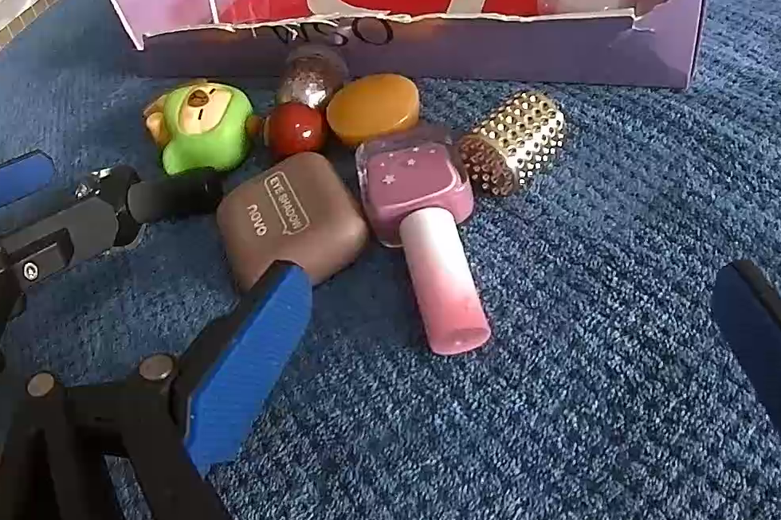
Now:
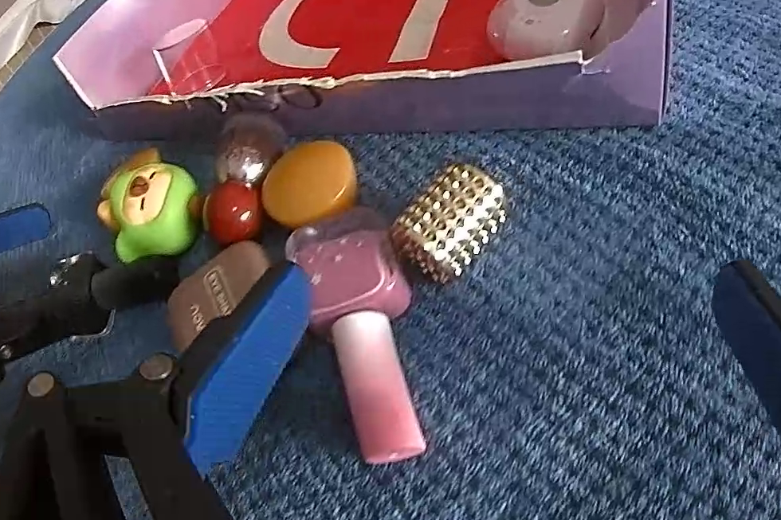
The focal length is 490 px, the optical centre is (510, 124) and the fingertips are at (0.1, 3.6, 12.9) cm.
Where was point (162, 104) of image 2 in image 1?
[224, 32]
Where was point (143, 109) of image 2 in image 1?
[200, 38]
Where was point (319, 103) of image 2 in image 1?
[389, 39]
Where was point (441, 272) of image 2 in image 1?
[503, 184]
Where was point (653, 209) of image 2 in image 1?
[686, 149]
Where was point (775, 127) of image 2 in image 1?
out of view
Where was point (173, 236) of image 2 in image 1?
[227, 151]
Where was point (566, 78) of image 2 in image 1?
[616, 32]
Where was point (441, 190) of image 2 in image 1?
[511, 109]
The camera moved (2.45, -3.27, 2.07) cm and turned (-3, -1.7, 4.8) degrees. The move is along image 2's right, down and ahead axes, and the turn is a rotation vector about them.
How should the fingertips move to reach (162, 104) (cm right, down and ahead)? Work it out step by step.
Match in image 1: (224, 32)
Lens distortion: too large to triangulate
Depth by eye ≈ 17.8 cm
Right of the camera ≈ -15.6 cm
Down from the camera ≈ -0.9 cm
From the fingertips = (right, down, depth) - fingertips = (-15.6, -0.9, 17.8) - (0.1, 3.6, 12.9) = (-15.7, -4.5, 4.9) cm
Between the fingers? no
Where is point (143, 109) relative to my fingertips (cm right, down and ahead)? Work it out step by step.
Match in image 1: (200, 38)
Lens distortion: too large to triangulate
Depth by eye ≈ 18.6 cm
Right of the camera ≈ -17.6 cm
Down from the camera ≈ -0.7 cm
From the fingertips = (right, down, depth) - fingertips = (-17.6, -0.7, 18.6) - (0.1, 3.6, 12.9) = (-17.7, -4.3, 5.7) cm
Between the fingers? no
